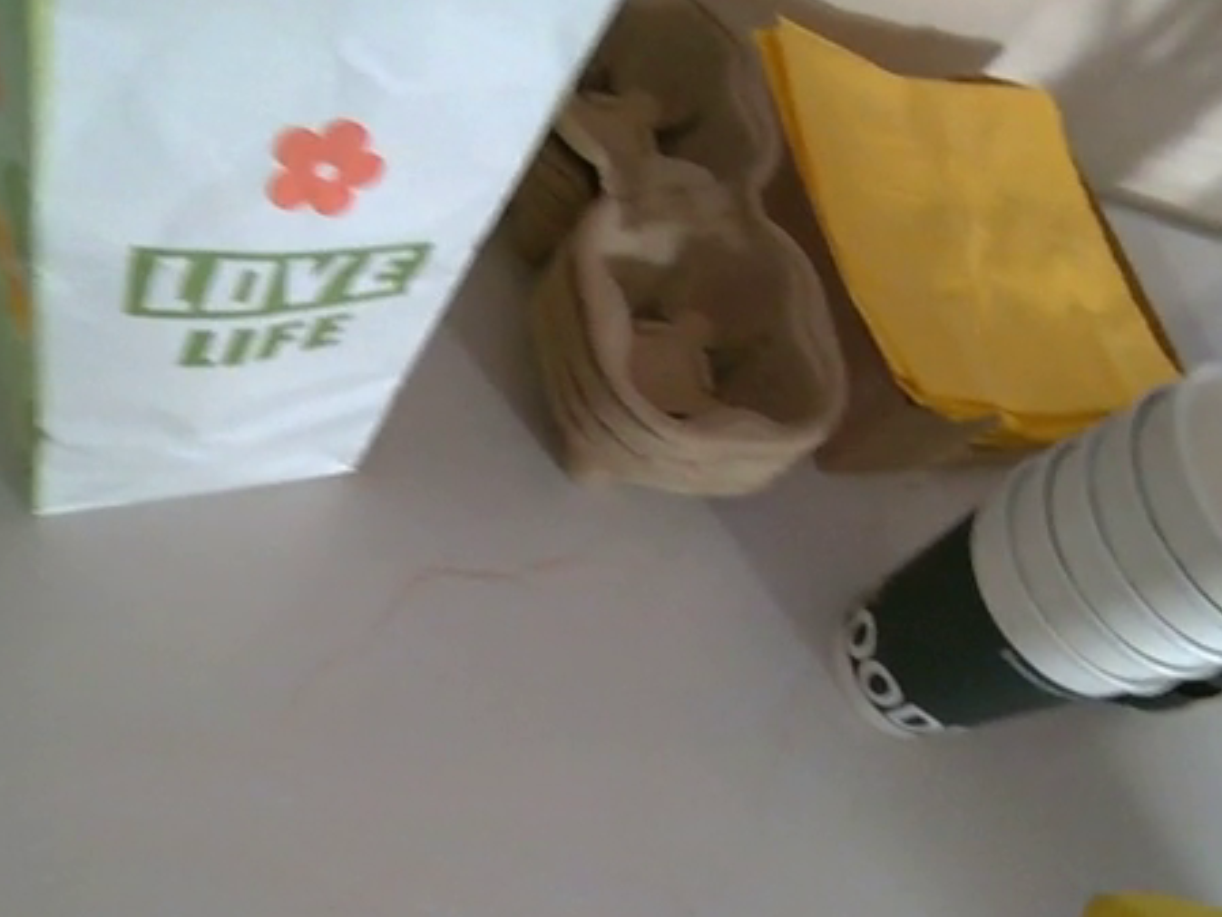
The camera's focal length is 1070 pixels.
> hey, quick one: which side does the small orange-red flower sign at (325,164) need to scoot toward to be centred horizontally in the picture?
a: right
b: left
a: right
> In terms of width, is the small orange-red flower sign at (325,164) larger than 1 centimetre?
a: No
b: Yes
b: Yes
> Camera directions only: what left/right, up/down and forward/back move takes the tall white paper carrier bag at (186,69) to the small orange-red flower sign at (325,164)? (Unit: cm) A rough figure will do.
2 centimetres to the right, 0 centimetres down, 4 centimetres forward
